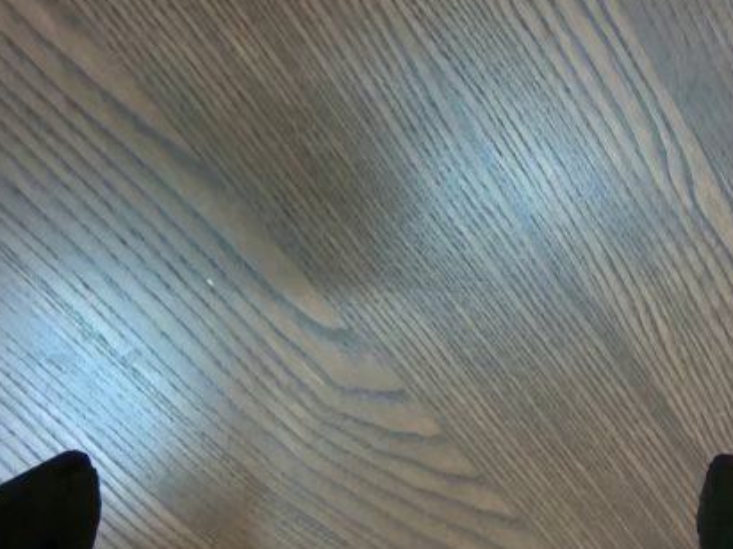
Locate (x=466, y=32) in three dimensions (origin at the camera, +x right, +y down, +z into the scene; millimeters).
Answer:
(38, -91, 217)

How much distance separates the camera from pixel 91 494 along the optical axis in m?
0.089

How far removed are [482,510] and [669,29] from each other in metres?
0.228

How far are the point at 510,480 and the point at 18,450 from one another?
223mm

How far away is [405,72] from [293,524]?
21.0cm

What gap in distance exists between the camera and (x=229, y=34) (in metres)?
0.213

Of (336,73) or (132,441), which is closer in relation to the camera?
(336,73)

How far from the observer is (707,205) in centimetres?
24.2

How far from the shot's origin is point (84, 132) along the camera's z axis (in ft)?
0.722

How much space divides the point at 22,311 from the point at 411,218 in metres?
0.162

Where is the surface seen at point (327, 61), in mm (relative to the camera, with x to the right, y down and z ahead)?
(-14, -79, 217)

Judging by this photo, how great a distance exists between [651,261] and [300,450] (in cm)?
17.8

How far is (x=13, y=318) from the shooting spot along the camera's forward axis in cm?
23.9

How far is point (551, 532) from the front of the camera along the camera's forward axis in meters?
0.287

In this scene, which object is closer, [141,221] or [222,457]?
[141,221]

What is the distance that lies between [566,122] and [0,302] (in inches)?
9.34

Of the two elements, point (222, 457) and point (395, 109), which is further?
point (222, 457)

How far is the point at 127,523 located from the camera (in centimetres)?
27.0

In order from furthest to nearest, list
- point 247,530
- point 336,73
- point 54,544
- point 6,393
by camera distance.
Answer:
point 247,530 → point 6,393 → point 336,73 → point 54,544

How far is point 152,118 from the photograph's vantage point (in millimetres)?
220

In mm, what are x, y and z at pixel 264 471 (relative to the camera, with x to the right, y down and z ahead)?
(-46, 90, 267)

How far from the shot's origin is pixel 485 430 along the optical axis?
26.7cm

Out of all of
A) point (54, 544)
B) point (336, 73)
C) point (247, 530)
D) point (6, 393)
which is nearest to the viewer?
point (54, 544)
